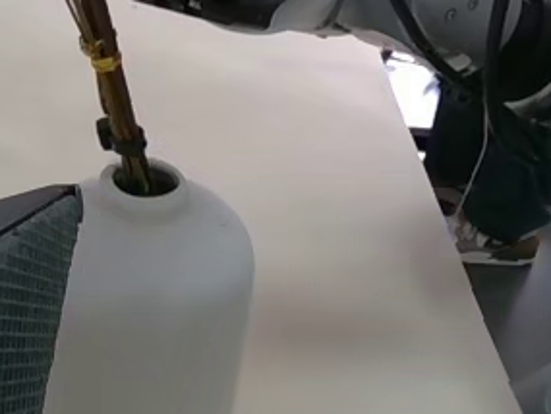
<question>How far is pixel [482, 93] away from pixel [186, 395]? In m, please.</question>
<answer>0.200</answer>
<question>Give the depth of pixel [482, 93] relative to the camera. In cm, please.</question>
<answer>34.4</answer>
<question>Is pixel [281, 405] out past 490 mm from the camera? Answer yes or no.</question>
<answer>no</answer>
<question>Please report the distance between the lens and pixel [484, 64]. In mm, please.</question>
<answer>330</answer>
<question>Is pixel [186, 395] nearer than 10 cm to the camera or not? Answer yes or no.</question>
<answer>no</answer>
